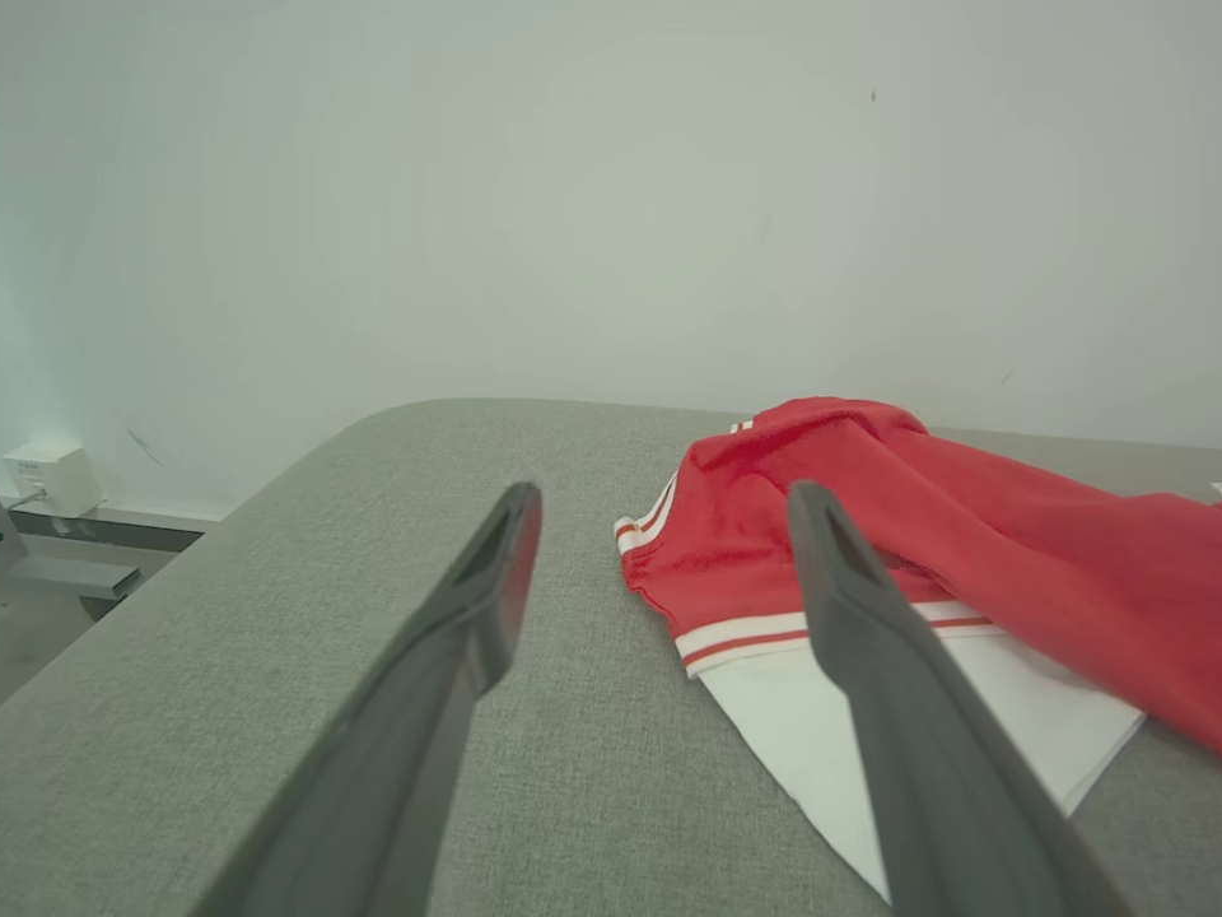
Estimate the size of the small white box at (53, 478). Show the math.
Physical size ≈ 10.5 cm
Endpoints: (37, 442), (71, 516)
Size in pixels = √((71 - 37)² + (516 - 442)²) = 81 px
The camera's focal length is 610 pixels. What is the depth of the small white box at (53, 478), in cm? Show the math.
Distance = focal length · physical size / size in pixels = 610 · 10.5 / 81 = 79.1 cm
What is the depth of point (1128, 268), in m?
0.57
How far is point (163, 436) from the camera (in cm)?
76.2
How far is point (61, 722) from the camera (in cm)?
24.1
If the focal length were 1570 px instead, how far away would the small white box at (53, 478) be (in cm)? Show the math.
Distance = focal length · physical size / size in pixels = 1570 · 10.5 / 81 = 203.5 cm
